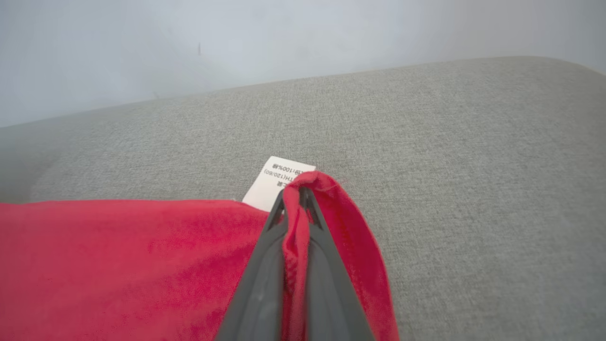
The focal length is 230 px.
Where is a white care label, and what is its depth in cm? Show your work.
Pixel: (280, 171)
Edges: (248, 203), (294, 161)
Span in pixels = √((294 − 248)² + (203 − 161)²) = 62 px
Actual span ≈ 4.3 cm
Depth = focal length × actual span / span in pixels = 230 × 4.3 / 62 = 16.0 cm
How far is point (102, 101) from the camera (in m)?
0.427
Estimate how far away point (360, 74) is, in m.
0.247
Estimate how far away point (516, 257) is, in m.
0.106
